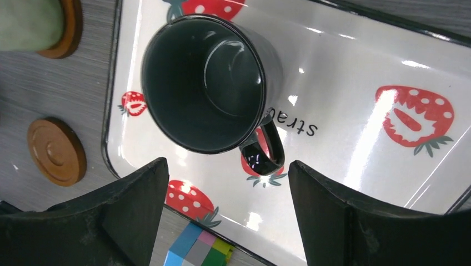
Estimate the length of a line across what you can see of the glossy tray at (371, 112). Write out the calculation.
Real size ≈ 36.6 cm
Opposite edges: (104, 133), (465, 133)
Size in pixels = 465 − 104 = 361 px
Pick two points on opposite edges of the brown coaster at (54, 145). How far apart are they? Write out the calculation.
Real size ≈ 10.7 cm
Opposite edges: (39, 119), (74, 183)
Size in pixels = √((74 − 39)² + (183 − 119)²) = 73 px
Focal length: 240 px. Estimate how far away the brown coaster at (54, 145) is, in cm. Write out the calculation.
Distance from the camera = focal length × real size ÷ size in pixels = 240 × 10.7 ÷ 73 = 35.2 cm
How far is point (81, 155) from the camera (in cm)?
34.6
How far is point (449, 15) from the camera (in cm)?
17.0
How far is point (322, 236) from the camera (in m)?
0.095
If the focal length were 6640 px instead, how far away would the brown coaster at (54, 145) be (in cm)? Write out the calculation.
Distance from the camera = focal length × real size ÷ size in pixels = 6640 × 10.7 ÷ 73 = 973.3 cm
